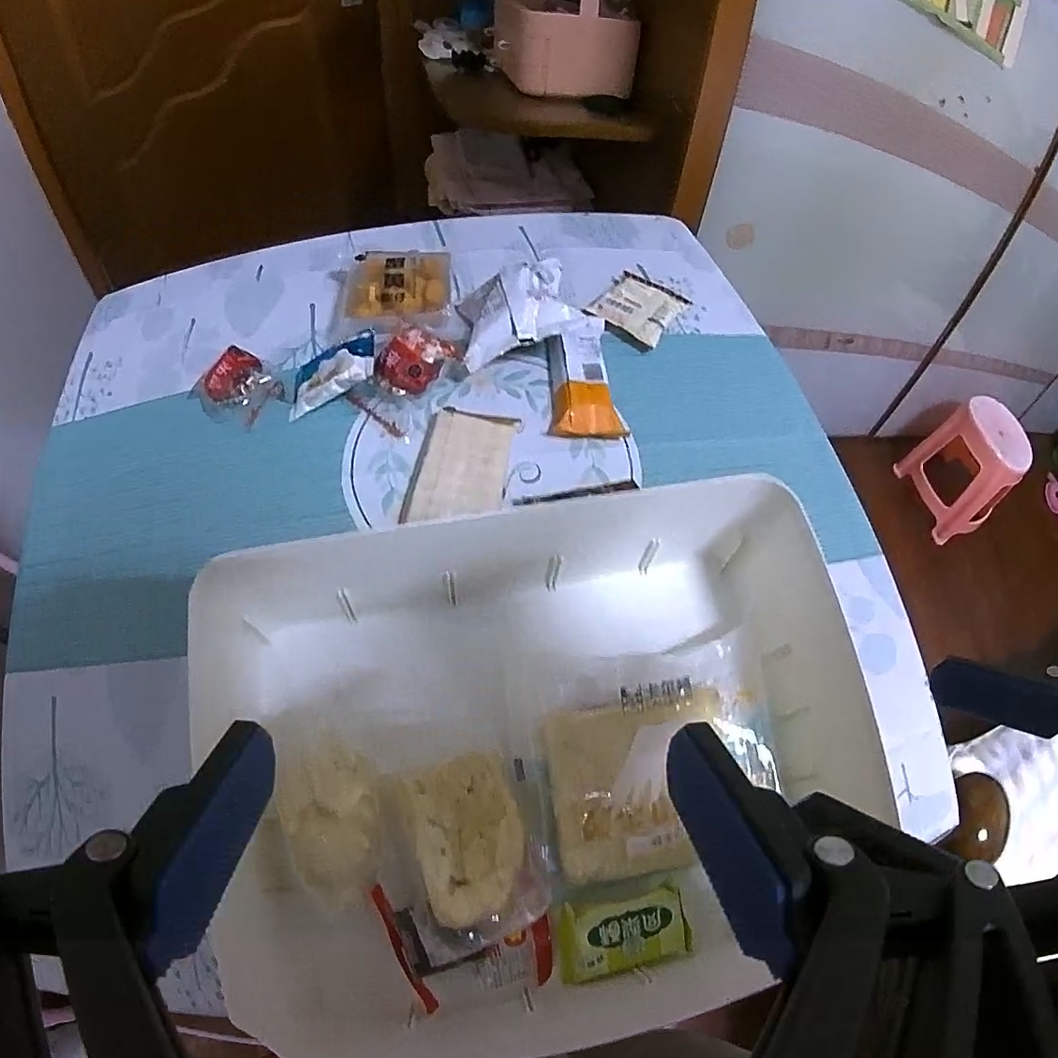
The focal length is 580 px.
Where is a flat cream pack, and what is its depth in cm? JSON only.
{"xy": [464, 464], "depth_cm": 37.2}
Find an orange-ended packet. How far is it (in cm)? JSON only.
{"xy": [586, 394], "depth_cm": 39.1}
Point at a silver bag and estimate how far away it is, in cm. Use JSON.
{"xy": [520, 305], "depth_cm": 37.9}
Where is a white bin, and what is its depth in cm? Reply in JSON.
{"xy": [797, 543], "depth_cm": 27.5}
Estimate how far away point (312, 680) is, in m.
0.32
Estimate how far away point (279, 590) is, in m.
0.30
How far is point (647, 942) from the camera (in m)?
0.24
